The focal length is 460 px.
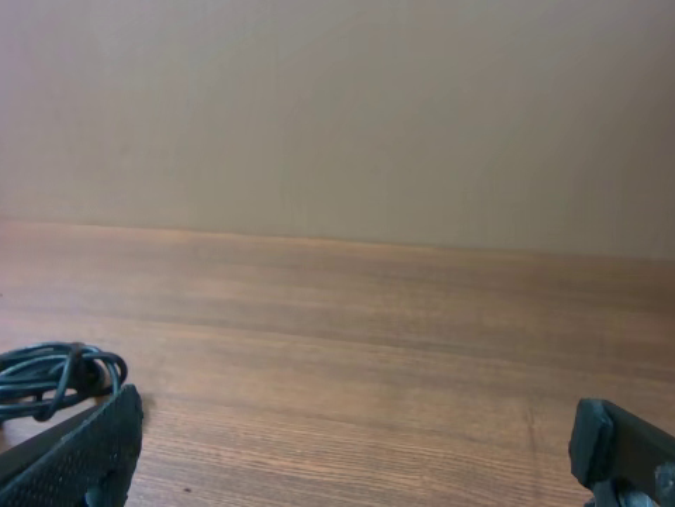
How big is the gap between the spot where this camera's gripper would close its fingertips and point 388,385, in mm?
293

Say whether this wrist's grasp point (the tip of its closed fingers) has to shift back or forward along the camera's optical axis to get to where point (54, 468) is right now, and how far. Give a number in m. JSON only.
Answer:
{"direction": "back", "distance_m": 0.023}

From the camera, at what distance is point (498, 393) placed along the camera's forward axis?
1.192 ft

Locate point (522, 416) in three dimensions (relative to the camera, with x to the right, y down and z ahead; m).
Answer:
(0.142, 0.124, 0.340)

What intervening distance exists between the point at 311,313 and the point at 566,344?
251 millimetres

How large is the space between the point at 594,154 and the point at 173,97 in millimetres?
542

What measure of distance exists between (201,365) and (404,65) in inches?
15.76

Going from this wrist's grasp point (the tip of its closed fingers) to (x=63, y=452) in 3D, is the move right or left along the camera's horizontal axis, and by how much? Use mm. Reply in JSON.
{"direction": "left", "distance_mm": 48}

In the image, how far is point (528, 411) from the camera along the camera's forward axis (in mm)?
343

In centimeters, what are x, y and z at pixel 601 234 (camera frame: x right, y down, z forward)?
(34.5, -2.5, 57.4)

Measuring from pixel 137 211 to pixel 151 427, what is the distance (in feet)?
1.432

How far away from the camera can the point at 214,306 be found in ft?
1.622

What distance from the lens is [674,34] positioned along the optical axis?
1.538 ft

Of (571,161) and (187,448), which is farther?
(571,161)

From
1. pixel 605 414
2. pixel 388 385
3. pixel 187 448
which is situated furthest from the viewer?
pixel 388 385

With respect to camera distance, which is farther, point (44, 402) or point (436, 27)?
point (436, 27)

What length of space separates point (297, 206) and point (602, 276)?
15.90 inches

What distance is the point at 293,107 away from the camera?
58.7 cm

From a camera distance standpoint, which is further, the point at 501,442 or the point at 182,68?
the point at 182,68

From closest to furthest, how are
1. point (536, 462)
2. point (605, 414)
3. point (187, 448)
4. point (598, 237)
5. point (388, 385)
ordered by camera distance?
point (605, 414) → point (536, 462) → point (187, 448) → point (388, 385) → point (598, 237)

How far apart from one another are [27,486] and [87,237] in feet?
2.269

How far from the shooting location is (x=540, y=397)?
35.7cm

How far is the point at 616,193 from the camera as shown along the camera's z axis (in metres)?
0.549

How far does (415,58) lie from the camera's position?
53.3 centimetres

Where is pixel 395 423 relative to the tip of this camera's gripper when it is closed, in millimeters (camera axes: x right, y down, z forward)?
(39, 92, 245)

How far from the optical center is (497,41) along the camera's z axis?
507mm

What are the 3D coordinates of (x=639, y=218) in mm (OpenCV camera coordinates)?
(384, -44, 556)
